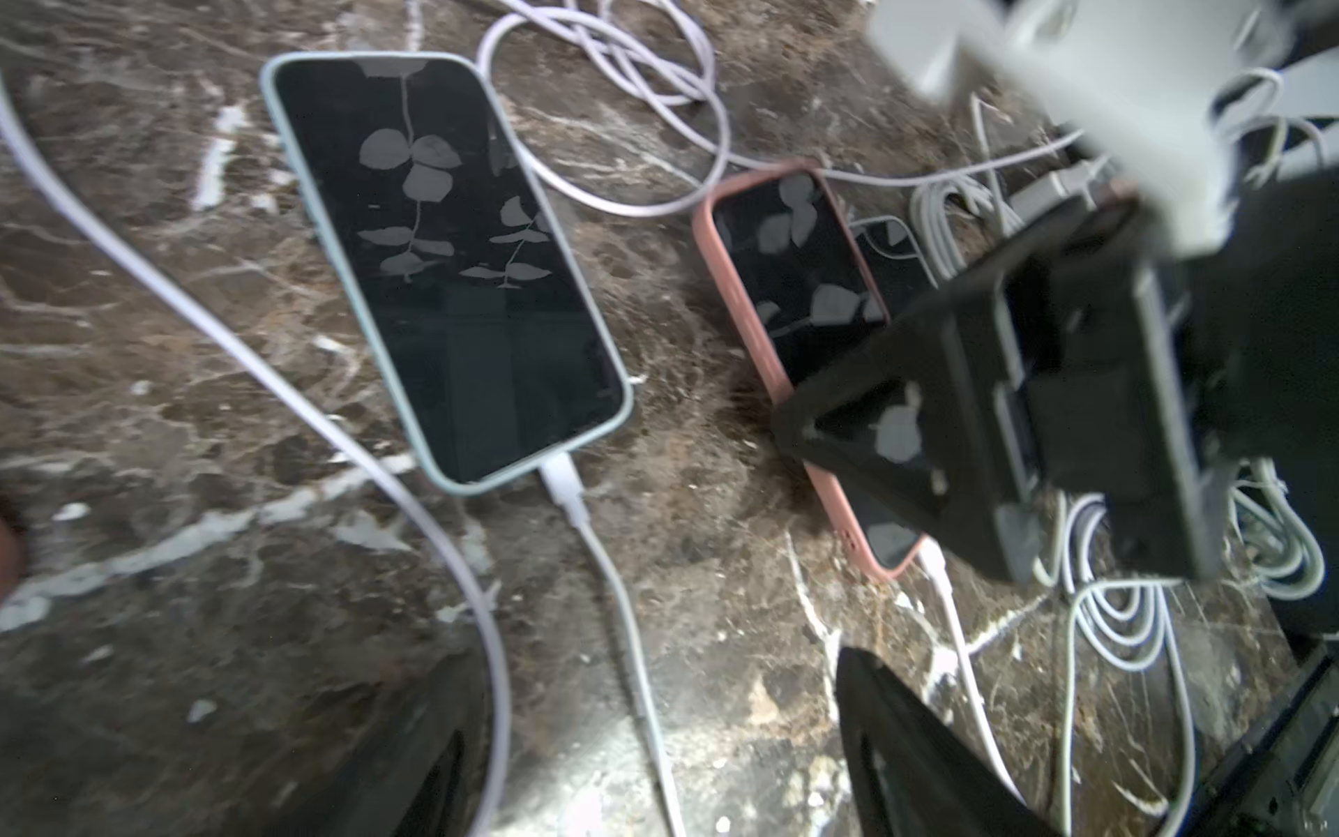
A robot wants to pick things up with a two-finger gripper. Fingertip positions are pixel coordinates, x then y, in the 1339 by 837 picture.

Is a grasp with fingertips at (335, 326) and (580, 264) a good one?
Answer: Yes

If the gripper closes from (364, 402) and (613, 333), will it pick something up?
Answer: Yes

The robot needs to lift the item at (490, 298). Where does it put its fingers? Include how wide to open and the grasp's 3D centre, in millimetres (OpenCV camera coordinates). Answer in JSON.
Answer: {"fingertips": [[359, 398], [609, 319]], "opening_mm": 90, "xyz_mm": [-55, -18, 166]}

